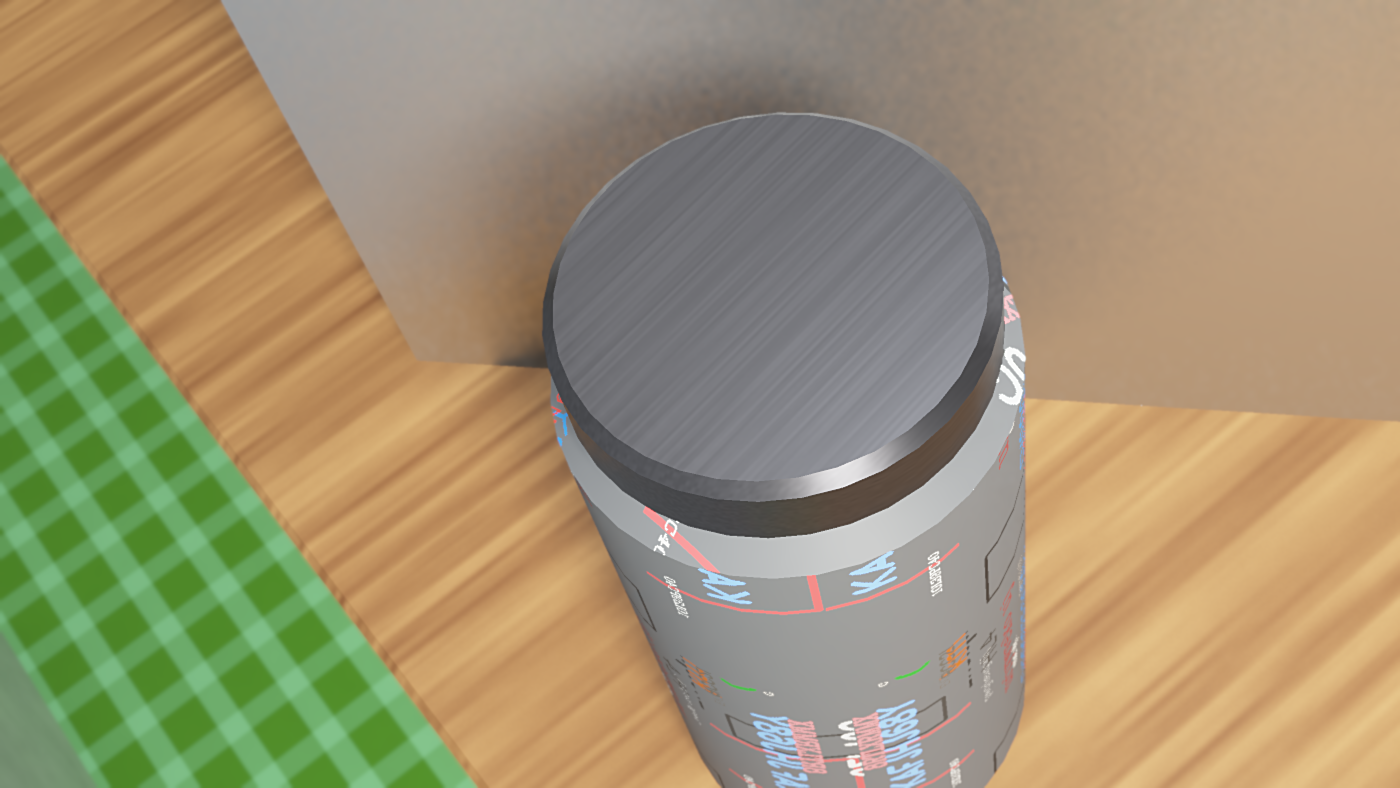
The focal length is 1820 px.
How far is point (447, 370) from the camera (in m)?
0.443
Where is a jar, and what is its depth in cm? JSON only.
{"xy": [804, 448], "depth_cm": 24.2}
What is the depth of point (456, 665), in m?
0.403
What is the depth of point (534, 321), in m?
0.421
